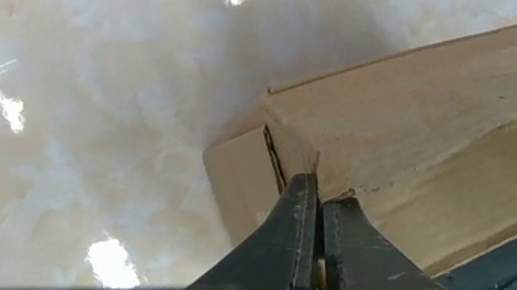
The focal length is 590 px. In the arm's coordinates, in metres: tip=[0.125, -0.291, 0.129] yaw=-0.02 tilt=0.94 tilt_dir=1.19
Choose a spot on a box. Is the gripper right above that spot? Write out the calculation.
Box: at (463, 142)
Going straight down, the gripper lands at: (239, 165)
Error right in the image ≈ 0.020 m
Error up in the image ≈ 0.013 m
Image right, in the arm's axes = (cos(yaw), sin(yaw)) = (cos(-0.02), sin(-0.02)) = (1.000, -0.020)
Image up, in the arm's axes = (-sin(yaw), cos(yaw)) = (0.020, 1.000)
Move = error right × image right + error up × image up = 0.020 × (1.000, -0.020) + 0.013 × (0.020, 1.000) = (0.020, 0.013) m
Goal = tip + move = (0.125, -0.291) + (0.020, 0.013) = (0.145, -0.278) m
Distance to move = √(0.020² + 0.013²) = 0.024 m
Lined up (within 0.02 m)? 0.024 ≥ 0.02, so no
